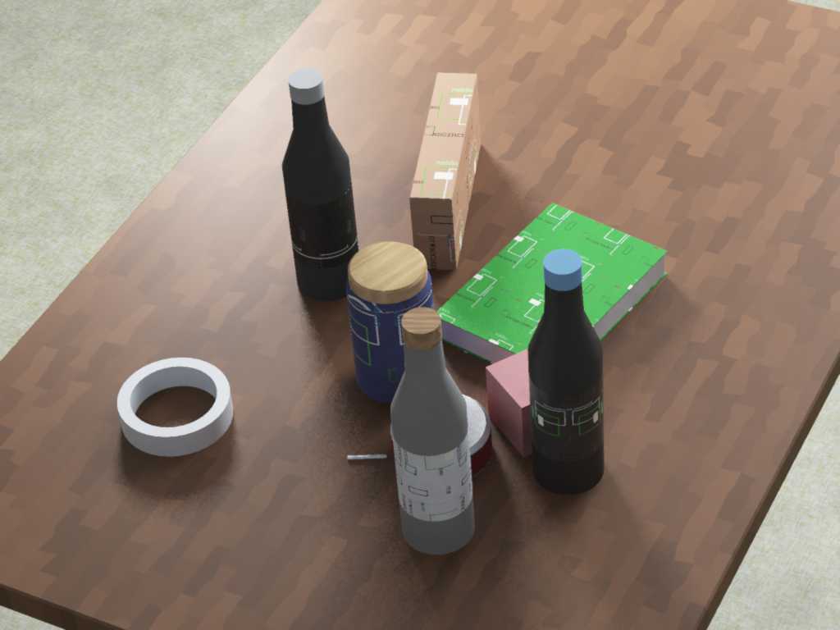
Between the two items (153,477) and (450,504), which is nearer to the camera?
(450,504)

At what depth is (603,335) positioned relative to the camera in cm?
205.0

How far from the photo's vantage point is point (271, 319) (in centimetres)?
209.6

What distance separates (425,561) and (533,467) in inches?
5.07

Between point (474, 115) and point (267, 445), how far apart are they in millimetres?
423

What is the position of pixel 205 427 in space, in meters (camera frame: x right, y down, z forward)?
(-0.183, 0.096, 1.966)

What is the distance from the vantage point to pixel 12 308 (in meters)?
3.238

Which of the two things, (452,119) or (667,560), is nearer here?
(667,560)

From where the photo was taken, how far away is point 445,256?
2.120 meters

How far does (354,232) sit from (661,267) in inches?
11.08

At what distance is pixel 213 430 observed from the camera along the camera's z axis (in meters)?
1.975

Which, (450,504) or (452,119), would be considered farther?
(452,119)

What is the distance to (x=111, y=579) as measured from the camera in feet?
6.150

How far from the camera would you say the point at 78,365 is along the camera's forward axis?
2067 mm

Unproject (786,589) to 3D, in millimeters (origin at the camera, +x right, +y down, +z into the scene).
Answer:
(441, 330, 2771)

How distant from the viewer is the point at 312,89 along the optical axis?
1968mm

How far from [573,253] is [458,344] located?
0.289m

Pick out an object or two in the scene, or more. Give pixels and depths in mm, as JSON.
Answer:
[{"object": "bottle", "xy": [317, 193], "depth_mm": 2024}]
